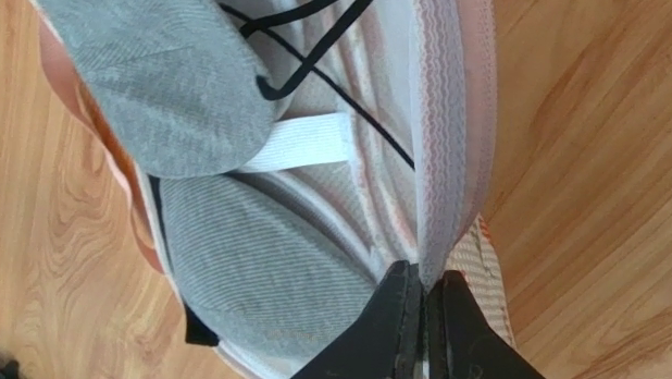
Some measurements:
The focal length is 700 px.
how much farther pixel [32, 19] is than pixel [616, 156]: 183mm
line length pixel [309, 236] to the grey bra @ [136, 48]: 113mm
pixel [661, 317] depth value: 275mm
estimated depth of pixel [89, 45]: 332mm
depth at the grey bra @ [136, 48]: 321mm
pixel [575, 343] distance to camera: 310mm
